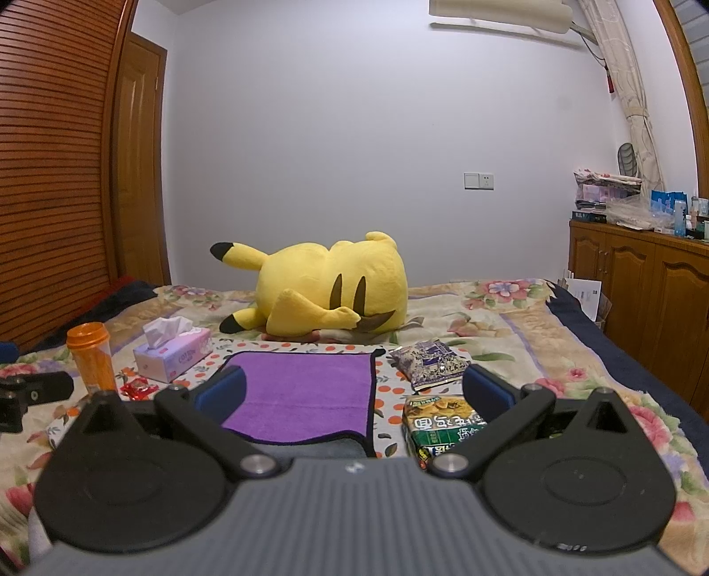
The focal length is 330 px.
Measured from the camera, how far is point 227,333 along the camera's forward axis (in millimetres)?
834

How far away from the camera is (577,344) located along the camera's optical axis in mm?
643

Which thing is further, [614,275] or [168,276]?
[168,276]

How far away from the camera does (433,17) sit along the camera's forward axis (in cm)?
143.1

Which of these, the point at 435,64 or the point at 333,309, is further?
the point at 435,64

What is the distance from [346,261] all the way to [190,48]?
2.168 metres

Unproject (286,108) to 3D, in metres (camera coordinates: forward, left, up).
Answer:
(1.686, 0.409, 1.074)

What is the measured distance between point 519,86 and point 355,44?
3.292ft

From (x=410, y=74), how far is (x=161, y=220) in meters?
1.802

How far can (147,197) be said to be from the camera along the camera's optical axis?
5.626 ft

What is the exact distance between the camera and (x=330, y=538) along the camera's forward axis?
0.038m

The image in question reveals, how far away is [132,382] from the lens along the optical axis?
0.485 m

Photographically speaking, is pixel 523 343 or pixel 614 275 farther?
pixel 614 275

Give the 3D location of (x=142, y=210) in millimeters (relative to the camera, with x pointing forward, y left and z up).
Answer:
(1684, 1332, 504)

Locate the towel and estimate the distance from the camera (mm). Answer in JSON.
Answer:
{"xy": [306, 395], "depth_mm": 499}

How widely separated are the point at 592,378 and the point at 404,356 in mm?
378

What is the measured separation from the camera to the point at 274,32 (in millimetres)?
1554

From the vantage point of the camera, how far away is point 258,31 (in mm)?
1557
